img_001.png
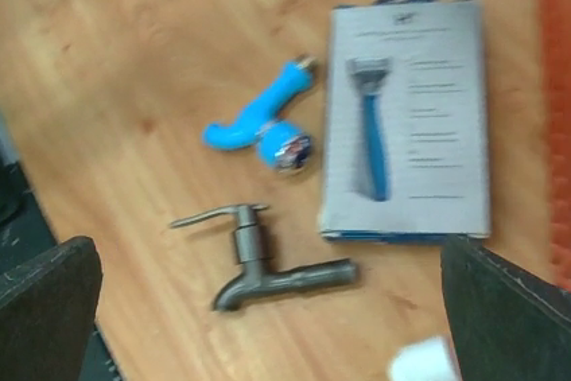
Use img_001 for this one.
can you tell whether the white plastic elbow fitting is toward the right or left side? Right
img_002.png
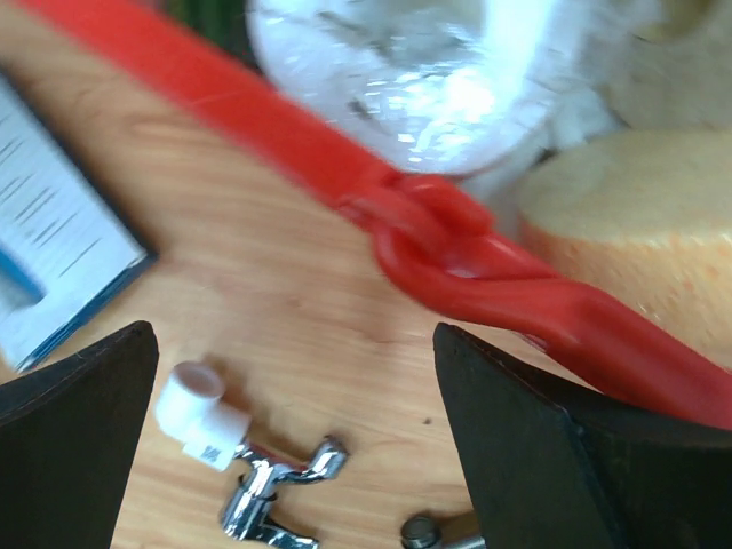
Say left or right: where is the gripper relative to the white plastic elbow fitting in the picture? Right
